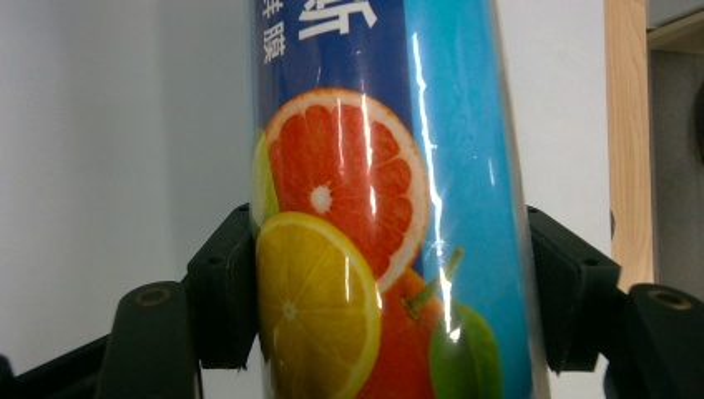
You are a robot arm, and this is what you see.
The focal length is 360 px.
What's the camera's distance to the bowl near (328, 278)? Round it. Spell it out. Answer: No bowl visible
From where this photo was taken, how far away is the roll near (374, 208)? Round it. Spell it out. Answer: Six centimetres
